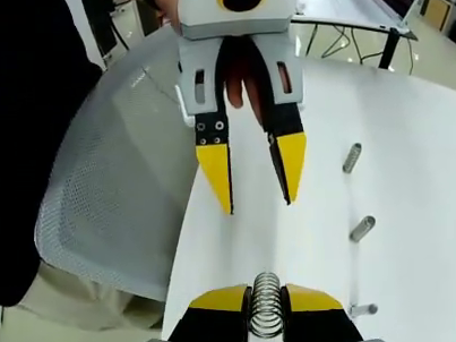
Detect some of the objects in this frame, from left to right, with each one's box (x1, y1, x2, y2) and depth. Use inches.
gray mesh chair: [35, 27, 197, 300], 9.4 in
small metal cylinder: [343, 143, 362, 174], 12.2 in
small metal cylinder: [350, 215, 376, 242], 9.8 in

